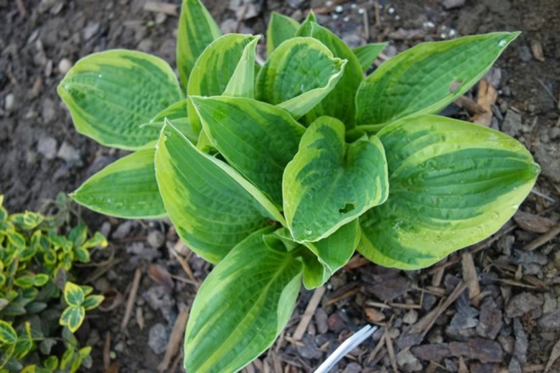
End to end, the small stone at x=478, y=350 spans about 1.8 inches.
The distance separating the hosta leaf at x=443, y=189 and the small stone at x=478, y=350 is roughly 6.2 inches.
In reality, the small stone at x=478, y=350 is 0.7 inches wide.
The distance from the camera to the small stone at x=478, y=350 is 29.3 inches.
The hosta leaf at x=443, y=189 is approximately 4.3 inches in width.
